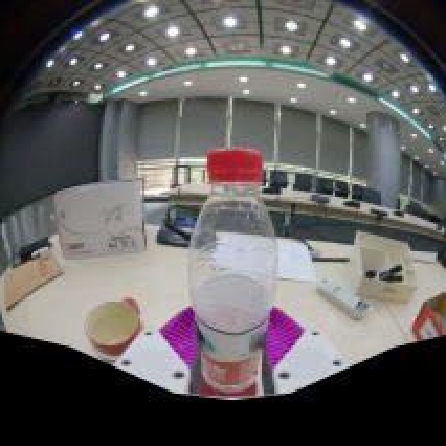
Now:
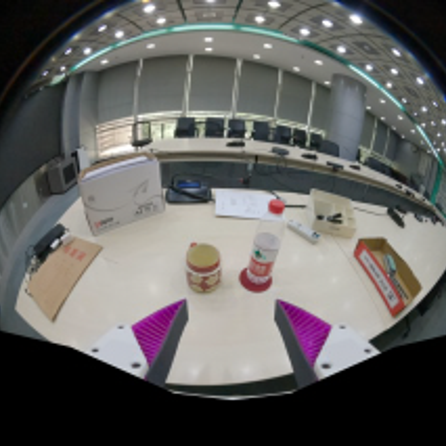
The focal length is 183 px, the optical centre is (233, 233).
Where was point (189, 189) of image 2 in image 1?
[186, 228]
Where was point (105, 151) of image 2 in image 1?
[146, 191]
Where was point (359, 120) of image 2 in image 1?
[396, 162]
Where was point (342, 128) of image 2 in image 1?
[382, 174]
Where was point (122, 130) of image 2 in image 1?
[163, 172]
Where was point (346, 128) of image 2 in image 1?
[386, 174]
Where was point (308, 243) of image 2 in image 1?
[349, 321]
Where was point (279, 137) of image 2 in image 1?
[321, 189]
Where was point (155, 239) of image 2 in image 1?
[113, 282]
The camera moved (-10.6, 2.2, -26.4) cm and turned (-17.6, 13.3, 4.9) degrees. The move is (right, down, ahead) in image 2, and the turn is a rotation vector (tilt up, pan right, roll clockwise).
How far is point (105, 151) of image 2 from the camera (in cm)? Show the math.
Match in image 1: (146, 191)
Lens distortion: too large to triangulate
Depth by eye ≈ 377.2 cm
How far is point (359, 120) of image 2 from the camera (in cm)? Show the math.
Match in image 1: (396, 162)
Lens distortion: too large to triangulate
Depth by eye ≈ 297.1 cm
